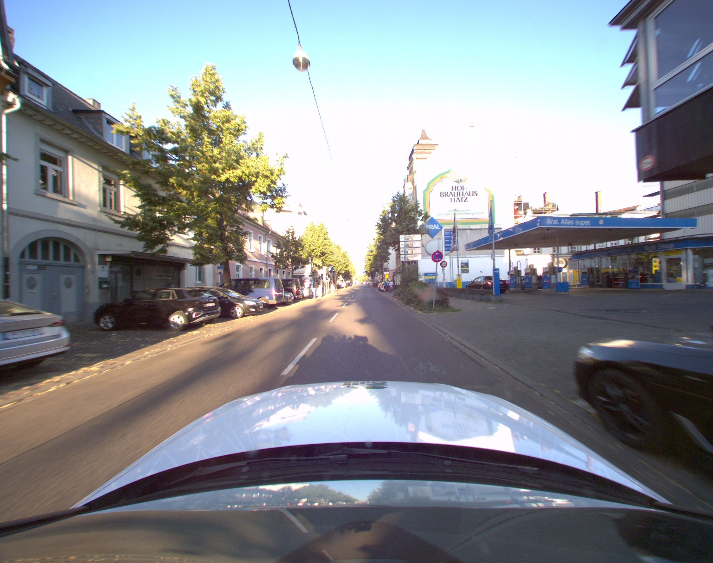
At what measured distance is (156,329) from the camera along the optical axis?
31.2ft

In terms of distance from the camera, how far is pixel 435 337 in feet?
23.8

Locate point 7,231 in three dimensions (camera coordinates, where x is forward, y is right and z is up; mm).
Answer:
(9322, -12391, 1667)

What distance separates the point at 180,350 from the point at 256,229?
1054 inches

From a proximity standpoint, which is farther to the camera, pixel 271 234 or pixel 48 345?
pixel 271 234

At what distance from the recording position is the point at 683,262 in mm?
16772

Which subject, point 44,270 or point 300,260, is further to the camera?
point 300,260

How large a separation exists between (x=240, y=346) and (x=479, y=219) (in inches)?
1405

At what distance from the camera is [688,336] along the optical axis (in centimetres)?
232

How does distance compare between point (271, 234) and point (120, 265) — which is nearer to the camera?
point (120, 265)

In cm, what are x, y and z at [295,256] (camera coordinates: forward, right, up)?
(2771, -691, 237)

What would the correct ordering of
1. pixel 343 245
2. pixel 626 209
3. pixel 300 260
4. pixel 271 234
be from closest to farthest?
pixel 300 260 → pixel 271 234 → pixel 626 209 → pixel 343 245

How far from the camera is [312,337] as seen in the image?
7.38 m

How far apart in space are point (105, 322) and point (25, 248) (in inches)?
163

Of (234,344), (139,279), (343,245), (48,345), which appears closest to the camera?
(48,345)

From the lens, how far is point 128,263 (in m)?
14.5

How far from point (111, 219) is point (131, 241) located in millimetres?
1439

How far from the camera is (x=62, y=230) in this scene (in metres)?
11.0

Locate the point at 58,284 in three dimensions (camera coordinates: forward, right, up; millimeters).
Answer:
(11115, -12618, -195)

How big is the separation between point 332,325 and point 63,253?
1204 centimetres

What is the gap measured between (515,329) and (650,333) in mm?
5229

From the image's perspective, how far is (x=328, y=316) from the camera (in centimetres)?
1194

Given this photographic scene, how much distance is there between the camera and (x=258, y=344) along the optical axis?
271 inches
